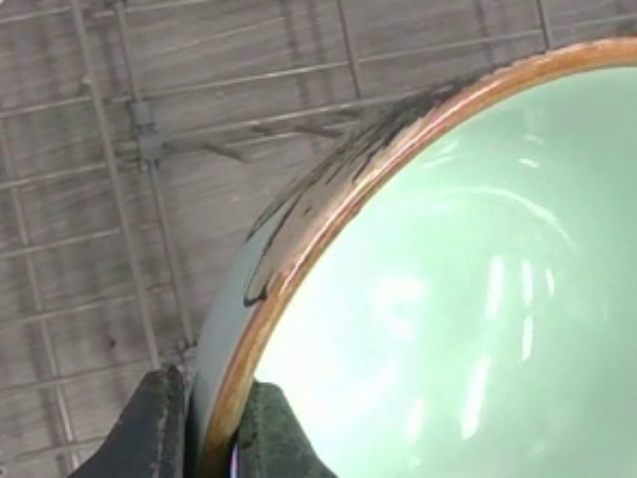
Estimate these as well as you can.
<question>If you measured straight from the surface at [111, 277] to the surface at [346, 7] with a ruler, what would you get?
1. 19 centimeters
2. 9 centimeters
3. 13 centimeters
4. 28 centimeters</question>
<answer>1</answer>
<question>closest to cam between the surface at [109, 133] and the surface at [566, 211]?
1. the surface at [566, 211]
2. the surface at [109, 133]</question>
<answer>1</answer>
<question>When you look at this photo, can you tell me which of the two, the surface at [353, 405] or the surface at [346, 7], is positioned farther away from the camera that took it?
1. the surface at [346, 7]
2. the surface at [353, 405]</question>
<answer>1</answer>
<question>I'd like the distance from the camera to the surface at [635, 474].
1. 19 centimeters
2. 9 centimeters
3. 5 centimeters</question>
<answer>1</answer>
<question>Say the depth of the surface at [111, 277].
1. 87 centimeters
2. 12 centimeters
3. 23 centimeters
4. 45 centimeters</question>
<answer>4</answer>
